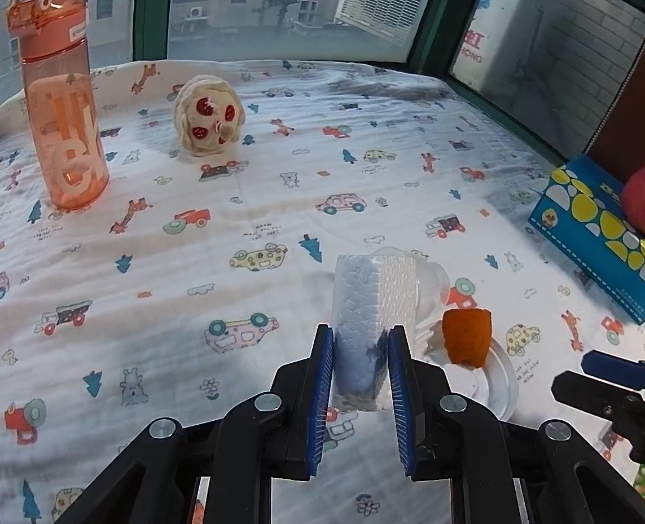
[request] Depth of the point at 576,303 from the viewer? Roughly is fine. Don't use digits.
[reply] Thirty-one centimetres
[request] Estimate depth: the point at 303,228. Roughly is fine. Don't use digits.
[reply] Thirty-two centimetres
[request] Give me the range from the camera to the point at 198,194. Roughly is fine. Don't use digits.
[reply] Thirty-three centimetres
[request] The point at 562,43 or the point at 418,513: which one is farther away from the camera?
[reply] The point at 562,43
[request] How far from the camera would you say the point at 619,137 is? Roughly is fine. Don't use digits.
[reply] Thirty-six centimetres
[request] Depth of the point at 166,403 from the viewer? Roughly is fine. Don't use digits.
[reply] Twenty centimetres
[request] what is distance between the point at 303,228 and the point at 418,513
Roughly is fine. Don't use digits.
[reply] Twenty-six centimetres
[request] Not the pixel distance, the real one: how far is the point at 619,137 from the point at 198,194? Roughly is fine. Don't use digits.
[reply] Fifty-eight centimetres
